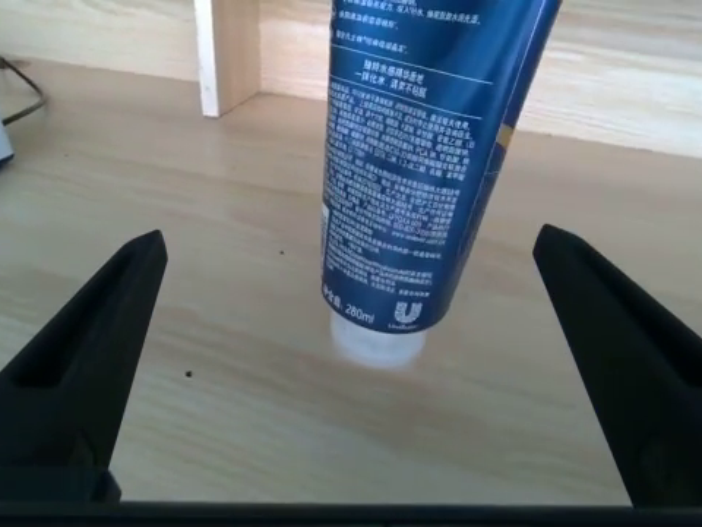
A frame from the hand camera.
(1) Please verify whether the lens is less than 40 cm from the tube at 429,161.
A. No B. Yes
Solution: B
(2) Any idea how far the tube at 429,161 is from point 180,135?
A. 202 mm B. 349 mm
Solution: B
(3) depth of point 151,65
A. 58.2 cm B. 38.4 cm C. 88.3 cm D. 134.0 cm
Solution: A
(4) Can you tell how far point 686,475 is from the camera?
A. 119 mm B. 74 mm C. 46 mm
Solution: B
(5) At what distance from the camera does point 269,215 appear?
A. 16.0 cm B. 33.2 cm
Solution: B
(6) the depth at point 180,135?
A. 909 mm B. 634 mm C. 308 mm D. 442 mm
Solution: D
